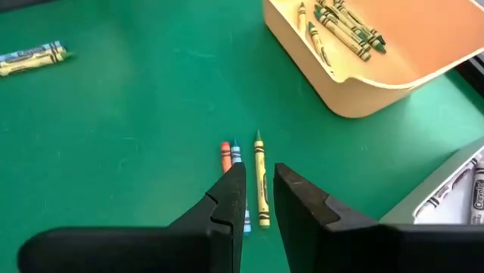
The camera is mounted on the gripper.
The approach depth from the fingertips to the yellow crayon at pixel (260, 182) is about 9.7 centimeters.
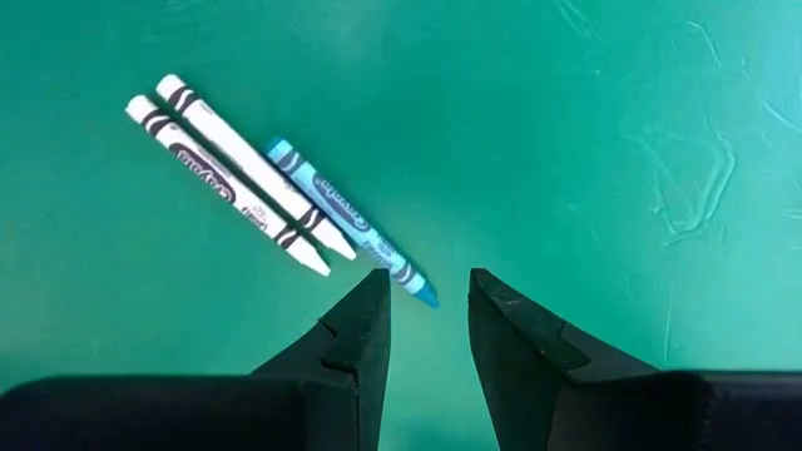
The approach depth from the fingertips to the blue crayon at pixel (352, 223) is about 5.0 centimeters.
